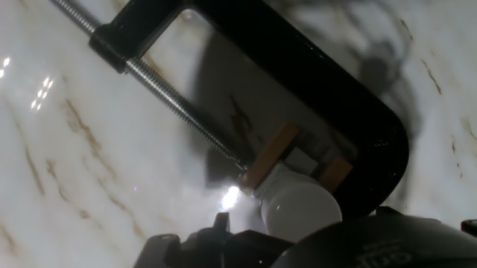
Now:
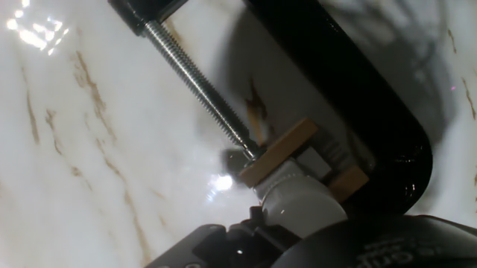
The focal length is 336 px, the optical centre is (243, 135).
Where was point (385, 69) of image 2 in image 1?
[350, 65]
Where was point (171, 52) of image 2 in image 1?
[153, 83]
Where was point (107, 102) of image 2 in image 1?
[102, 141]
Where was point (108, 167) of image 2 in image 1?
[113, 201]
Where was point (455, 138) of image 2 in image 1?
[425, 116]
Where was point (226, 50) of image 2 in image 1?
[203, 74]
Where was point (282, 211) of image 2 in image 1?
[278, 207]
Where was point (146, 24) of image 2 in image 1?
[127, 61]
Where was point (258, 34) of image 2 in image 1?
[230, 55]
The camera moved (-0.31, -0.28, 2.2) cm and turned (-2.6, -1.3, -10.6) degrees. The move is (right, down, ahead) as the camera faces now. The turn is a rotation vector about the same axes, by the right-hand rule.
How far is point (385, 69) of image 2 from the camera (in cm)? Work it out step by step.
In image 1: (350, 65)
Lens distortion: small
Without the rotation = (350, 65) rotated by (2.6, 1.3, 10.6) degrees = (372, 70)
Parallax in x = 372 - 385 = -13 px
Pixels from centre = 372 - 243 = 129 px
Depth = (focal length · move right - pixels from centre · move ahead) / parallax = (336 · (-0.31) - 129 · 2.2) / (-13) = (-104.16 - 283.8) / (-13) = -387.96 / (-13) = 29.8 cm
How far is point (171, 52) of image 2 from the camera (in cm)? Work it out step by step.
In image 1: (153, 83)
Lens distortion: small
Without the rotation = (153, 83) rotated by (2.6, 1.3, 10.6) degrees = (173, 53)
Parallax in x = 173 - 171 = 2 px, too small to triangulate
Depth ≈ 28.7 cm
